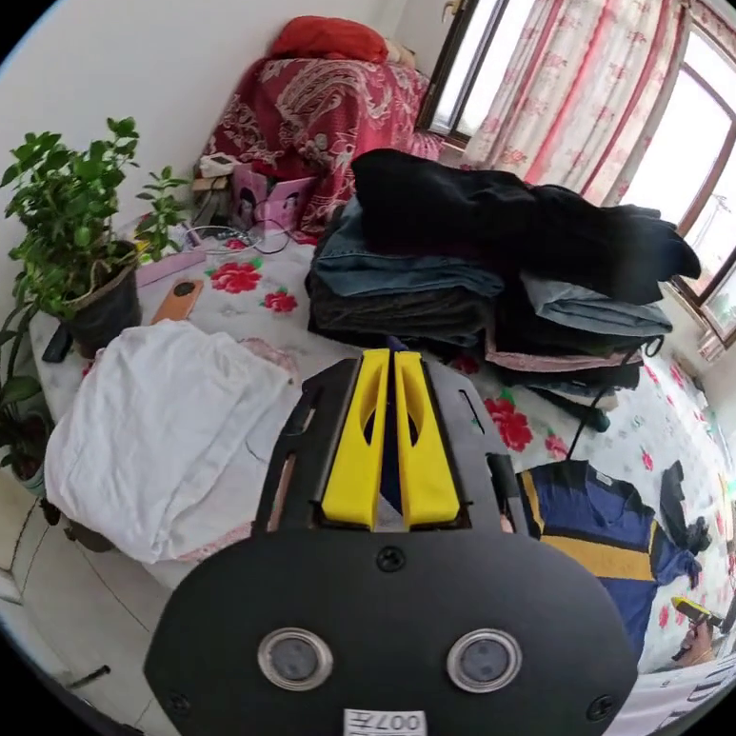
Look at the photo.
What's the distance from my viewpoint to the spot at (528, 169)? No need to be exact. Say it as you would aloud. one hundred forty-six centimetres
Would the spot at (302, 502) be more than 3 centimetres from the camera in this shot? yep
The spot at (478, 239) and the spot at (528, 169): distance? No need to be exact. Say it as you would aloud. one hundred ninety centimetres
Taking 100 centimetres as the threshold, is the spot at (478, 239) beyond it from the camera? nope
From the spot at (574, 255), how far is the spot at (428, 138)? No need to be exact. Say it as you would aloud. one hundred sixty-one centimetres
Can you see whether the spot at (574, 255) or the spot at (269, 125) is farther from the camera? the spot at (269, 125)
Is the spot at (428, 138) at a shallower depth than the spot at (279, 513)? nope
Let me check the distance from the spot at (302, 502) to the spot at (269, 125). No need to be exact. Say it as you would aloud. one hundred forty-nine centimetres
